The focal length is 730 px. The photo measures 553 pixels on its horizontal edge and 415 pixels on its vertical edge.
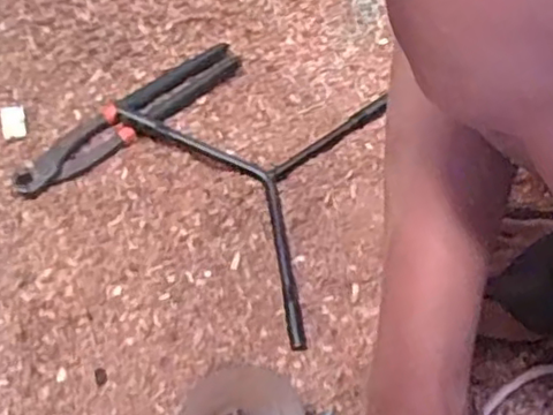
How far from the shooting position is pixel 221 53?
2.240ft

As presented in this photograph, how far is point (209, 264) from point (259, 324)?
65 mm

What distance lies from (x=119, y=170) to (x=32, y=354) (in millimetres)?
169

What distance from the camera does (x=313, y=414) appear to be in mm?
521

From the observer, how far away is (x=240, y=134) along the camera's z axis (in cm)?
65.2

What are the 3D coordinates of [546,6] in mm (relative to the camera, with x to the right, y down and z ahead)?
(68, -50, 183)

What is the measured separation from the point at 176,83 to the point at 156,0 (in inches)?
3.53

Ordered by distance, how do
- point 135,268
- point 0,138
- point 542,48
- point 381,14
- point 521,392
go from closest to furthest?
point 542,48 < point 521,392 < point 135,268 < point 0,138 < point 381,14

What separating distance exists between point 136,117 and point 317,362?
25.6cm

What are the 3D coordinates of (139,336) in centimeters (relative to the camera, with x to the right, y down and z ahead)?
(-10.3, 9.6, 55.3)

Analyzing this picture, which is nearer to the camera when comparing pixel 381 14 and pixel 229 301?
pixel 229 301

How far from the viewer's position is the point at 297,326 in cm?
54.8

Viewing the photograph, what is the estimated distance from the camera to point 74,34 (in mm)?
683

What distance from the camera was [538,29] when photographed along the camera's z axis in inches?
7.50

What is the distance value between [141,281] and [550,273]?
0.305 meters

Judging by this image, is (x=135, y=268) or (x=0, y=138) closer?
(x=135, y=268)

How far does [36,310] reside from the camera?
1.820ft

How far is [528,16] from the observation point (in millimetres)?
188

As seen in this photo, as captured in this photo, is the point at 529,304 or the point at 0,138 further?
the point at 0,138

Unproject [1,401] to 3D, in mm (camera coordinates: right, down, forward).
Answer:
(-196, 138, 522)

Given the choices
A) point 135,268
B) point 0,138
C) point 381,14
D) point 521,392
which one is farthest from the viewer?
point 381,14

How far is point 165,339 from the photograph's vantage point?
55.1cm

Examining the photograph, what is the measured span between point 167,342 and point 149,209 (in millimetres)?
119
